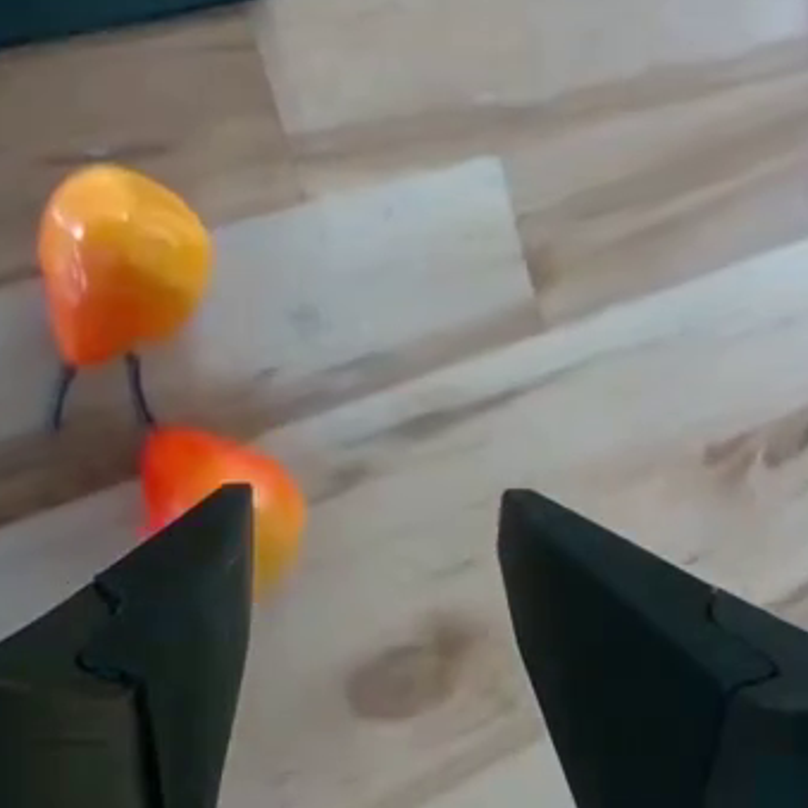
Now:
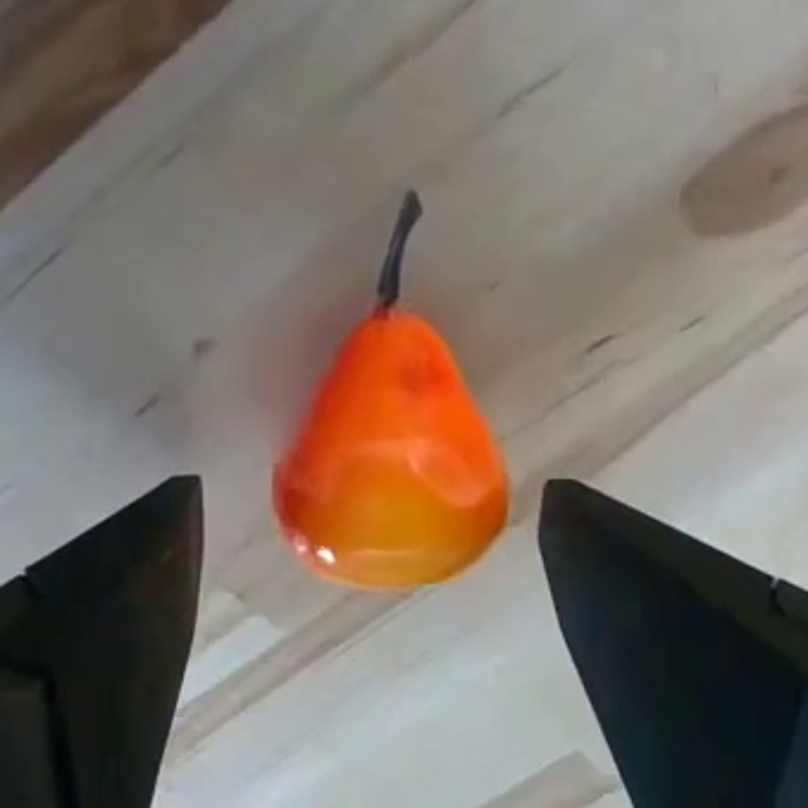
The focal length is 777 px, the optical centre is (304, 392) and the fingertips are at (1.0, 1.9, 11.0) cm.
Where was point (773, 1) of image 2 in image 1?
[401, 577]
